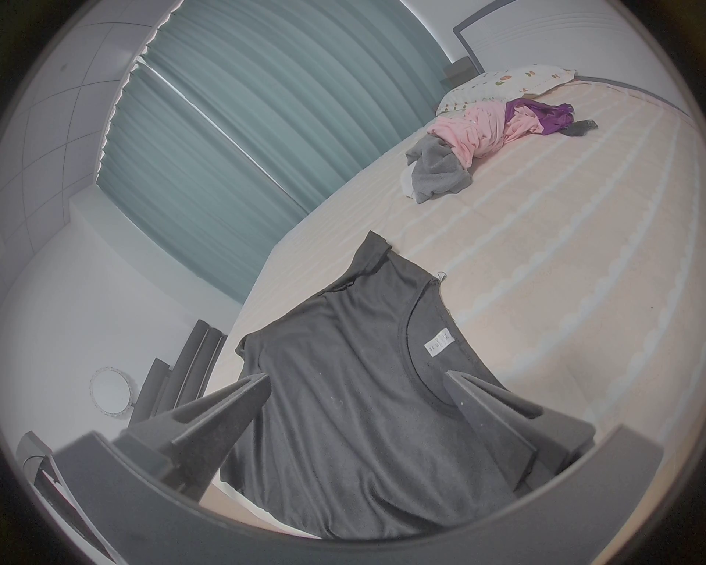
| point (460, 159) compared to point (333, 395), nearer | point (333, 395) |
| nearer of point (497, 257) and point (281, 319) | point (497, 257) |
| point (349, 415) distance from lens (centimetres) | 19.8 |
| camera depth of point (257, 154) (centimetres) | 122.9 |
